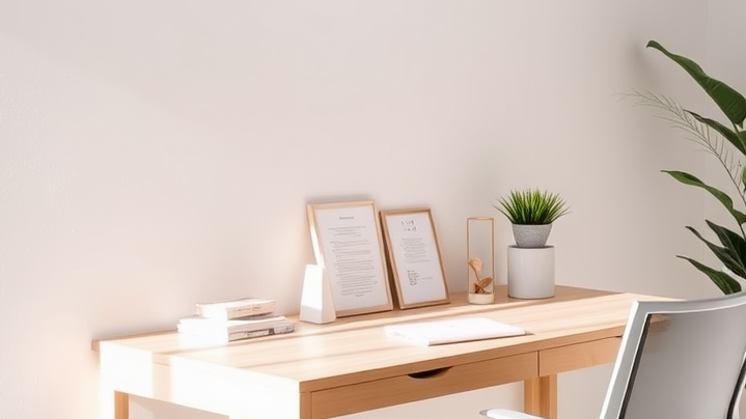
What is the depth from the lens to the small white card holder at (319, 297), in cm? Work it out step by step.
Edge pixels: (317, 264), (317, 323)
Physical size across the view ≈ 13.7 cm
Size in the image = 323 - 264 = 59 px
Focal length ≈ 1340 px
Depth = focal length · physical size / size in the image = 1340 · 13.7 / 59 = 311.2 cm
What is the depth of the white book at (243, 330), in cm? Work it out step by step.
Edge pixels: (177, 331), (295, 329)
Physical size across the view ≈ 25.0 cm
Size in the image = √((295 - 177)² + (331 - 329)²) = 118 px
Depth = focal length · physical size / size in the image = 1340 · 25.0 / 118 = 283.9 cm
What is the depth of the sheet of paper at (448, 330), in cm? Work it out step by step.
Edge pixels: (390, 338), (512, 324)
Physical size across the view ≈ 26.7 cm
Size in the image = √((512 - 390)² + (338 - 324)²) = 123 px
Depth = focal length · physical size / size in the image = 1340 · 26.7 / 123 = 290.9 cm
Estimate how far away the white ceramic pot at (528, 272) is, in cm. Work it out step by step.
Edge pixels: (531, 247), (531, 299)
Physical size across the view ≈ 13.5 cm
Size in the image = 299 - 247 = 52 px
Depth = focal length · physical size / size in the image = 1340 · 13.5 / 52 = 347.9 cm
